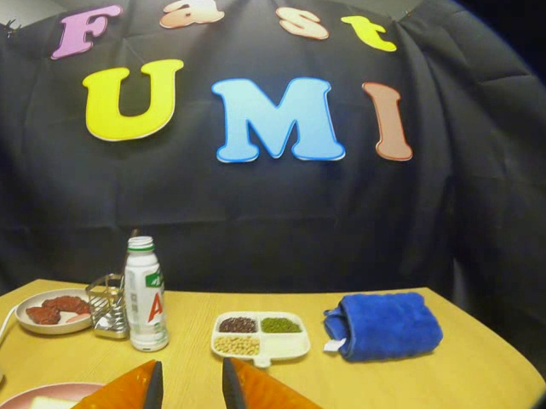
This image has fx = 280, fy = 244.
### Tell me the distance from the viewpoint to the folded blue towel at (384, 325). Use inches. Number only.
14.4

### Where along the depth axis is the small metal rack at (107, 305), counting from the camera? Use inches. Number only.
15.2

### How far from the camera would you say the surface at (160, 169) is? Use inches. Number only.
27.5

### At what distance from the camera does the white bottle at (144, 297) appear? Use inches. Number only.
13.6

